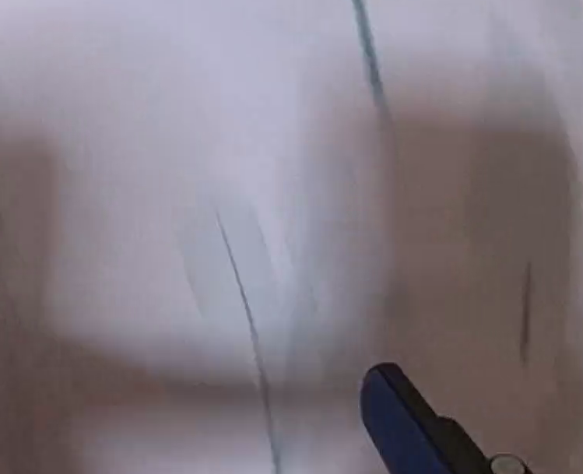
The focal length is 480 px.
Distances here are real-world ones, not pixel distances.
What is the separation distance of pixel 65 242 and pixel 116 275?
0.053ft

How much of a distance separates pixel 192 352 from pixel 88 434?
0.040 meters

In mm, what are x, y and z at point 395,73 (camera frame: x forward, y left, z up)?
(136, -33, 48)

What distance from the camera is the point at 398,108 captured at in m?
0.137

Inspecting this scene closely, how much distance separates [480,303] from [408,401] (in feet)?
0.198

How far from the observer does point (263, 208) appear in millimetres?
128

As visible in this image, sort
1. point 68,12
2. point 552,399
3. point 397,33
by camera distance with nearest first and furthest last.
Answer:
point 68,12 → point 397,33 → point 552,399

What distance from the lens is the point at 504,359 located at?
15.2 centimetres

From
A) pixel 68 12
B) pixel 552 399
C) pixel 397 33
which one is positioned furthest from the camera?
pixel 552 399

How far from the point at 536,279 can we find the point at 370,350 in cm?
6.9

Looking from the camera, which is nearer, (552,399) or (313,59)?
(313,59)

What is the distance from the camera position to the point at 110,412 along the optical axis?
120 mm

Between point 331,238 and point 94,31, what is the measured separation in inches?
3.45

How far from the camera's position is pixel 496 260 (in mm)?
149

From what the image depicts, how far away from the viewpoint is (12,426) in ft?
0.371

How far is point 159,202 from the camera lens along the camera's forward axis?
0.121 metres

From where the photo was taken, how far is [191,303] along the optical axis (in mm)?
124

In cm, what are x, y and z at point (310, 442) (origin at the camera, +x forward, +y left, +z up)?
(13.6, -0.8, -6.2)

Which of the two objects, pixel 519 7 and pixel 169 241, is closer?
pixel 169 241

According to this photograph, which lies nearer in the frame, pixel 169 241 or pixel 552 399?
pixel 169 241

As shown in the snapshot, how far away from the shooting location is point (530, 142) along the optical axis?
0.495 ft

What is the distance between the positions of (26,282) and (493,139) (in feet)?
0.489

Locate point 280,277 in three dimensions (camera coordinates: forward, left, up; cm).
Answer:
(13.0, 0.3, -1.1)
